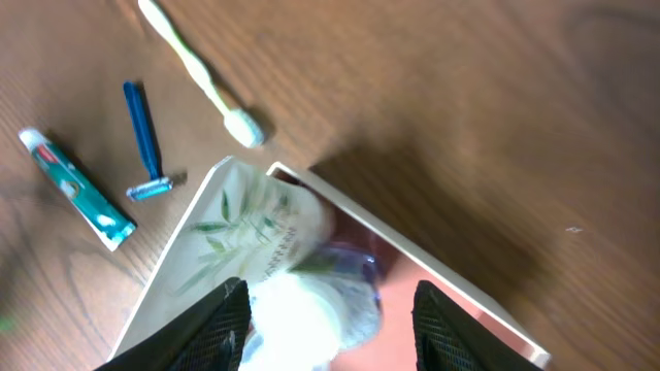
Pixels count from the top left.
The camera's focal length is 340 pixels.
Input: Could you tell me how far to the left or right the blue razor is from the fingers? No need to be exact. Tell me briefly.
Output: Maybe 16 centimeters to the left.
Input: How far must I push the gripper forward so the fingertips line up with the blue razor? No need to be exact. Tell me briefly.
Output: The blue razor is 21 centimeters ahead.
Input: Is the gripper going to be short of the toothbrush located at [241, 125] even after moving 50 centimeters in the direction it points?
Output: no
